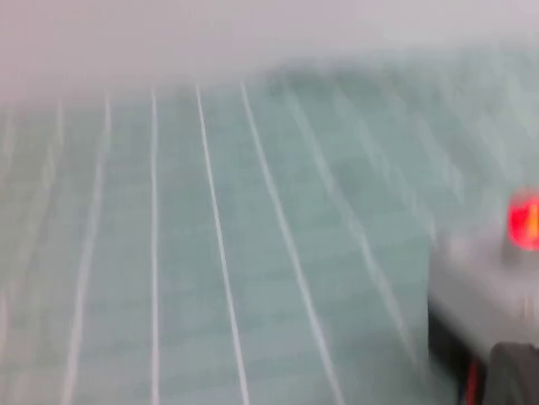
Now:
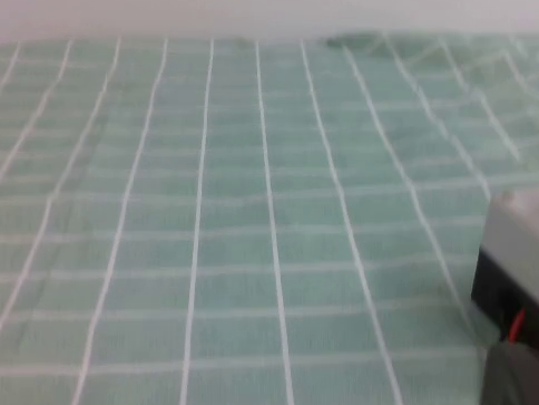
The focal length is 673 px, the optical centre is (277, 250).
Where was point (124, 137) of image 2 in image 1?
[78, 239]
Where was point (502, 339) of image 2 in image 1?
[460, 399]
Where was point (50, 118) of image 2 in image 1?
[4, 229]
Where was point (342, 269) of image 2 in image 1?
[301, 346]
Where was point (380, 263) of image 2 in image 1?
[337, 336]
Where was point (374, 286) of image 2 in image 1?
[333, 360]
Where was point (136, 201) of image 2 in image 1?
[94, 302]
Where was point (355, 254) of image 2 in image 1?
[312, 330]
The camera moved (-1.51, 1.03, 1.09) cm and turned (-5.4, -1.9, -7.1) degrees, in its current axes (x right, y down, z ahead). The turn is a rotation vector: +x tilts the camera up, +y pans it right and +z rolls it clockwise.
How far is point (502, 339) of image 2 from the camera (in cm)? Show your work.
Match in image 1: (460, 399)
Lens distortion: small
Without the rotation = (460, 399) rotated by (5.4, 1.9, 7.1) degrees = (465, 357)
Parallax in x = 465 - 502 = -37 px
Pixels from centre = 465 - 277 = 188 px
Depth = (focal length * move right - pixels from centre * move ahead) / parallax = (673 * (-1.51) - 188 * 1.09) / (-37) = (-1016.23 - 204.92) / (-37) = -1221.15 / (-37) = 33.0 cm
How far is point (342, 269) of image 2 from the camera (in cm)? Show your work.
Match in image 1: (301, 346)
Lens distortion: small
Without the rotation = (301, 346) rotated by (5.4, 1.9, 7.1) degrees = (315, 286)
Parallax in x = 315 - 342 = -27 px
Pixels from centre = 315 - 277 = 38 px
Depth = (focal length * move right - pixels from centre * move ahead) / parallax = (673 * (-1.51) - 38 * 1.09) / (-27) = (-1016.23 - 41.42) / (-27) = -1057.65 / (-27) = 39.2 cm
